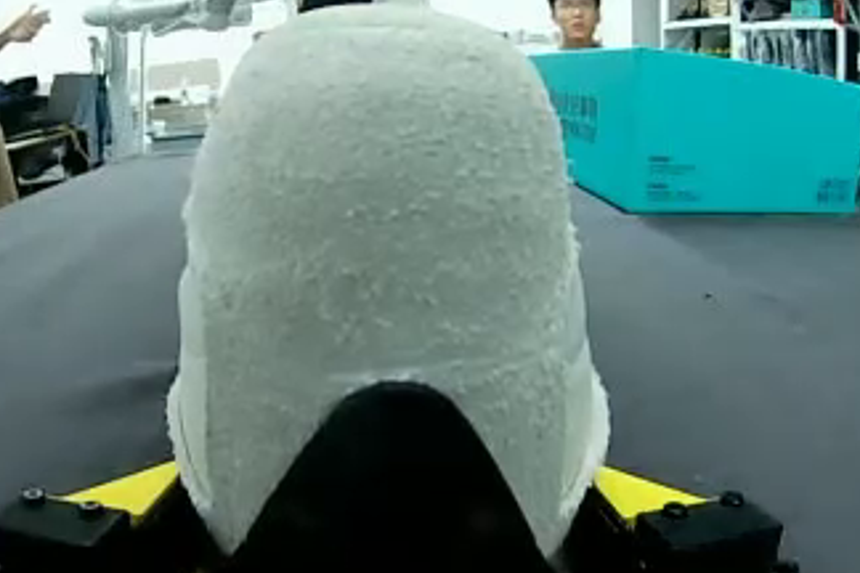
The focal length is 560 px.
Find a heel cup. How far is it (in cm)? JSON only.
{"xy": [386, 253], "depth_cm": 7.1}
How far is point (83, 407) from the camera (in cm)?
18.2
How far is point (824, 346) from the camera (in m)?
0.20
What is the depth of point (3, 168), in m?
1.38
